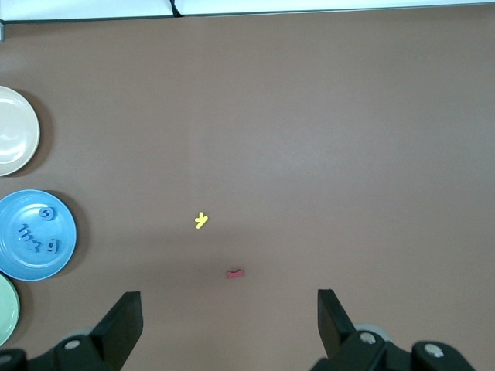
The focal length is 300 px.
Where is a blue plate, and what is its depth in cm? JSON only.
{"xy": [15, 259], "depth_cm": 65.6}
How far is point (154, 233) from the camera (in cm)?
66.4
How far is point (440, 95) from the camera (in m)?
0.658
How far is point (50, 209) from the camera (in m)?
0.658
